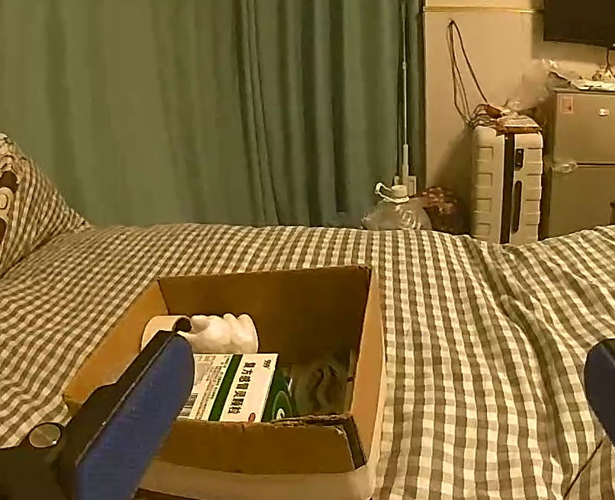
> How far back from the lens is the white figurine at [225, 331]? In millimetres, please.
418 millimetres
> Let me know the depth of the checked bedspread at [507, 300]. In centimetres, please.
51.3 centimetres
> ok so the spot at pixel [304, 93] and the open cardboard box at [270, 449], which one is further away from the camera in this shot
The spot at pixel [304, 93]
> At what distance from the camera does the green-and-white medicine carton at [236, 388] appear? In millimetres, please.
313 millimetres
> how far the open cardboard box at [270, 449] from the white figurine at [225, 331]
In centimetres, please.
16.4 centimetres
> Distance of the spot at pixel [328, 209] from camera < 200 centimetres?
No
